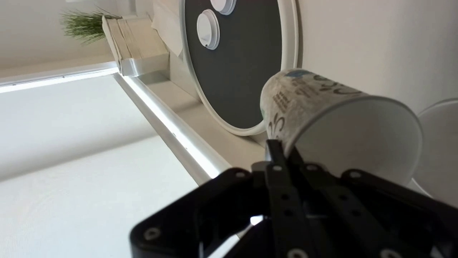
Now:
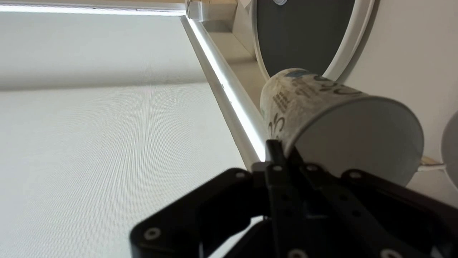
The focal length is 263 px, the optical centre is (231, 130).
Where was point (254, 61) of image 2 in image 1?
[200, 104]
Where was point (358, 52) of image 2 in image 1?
hidden
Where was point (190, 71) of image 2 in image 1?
[137, 127]
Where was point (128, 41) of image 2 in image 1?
[61, 112]
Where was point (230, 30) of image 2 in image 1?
[168, 79]
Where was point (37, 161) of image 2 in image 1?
out of view
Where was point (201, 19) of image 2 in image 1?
[136, 74]
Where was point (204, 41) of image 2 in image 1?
[145, 94]
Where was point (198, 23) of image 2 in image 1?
[134, 78]
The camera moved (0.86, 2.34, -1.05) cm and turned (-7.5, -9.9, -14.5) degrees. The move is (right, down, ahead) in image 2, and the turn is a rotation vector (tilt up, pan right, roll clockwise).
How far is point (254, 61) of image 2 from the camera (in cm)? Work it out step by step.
In image 1: (200, 104)
Lens distortion: small
Without the rotation = (200, 104) rotated by (7.5, 9.9, 14.5) degrees = (257, 68)
Shift in y = 68 − 61 = 7 px, too small to triangulate
Depth by eye ≈ 91.5 cm
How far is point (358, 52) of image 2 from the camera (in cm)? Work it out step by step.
In image 1: hidden, so can't triangulate
Depth by eye ≈ 44.1 cm
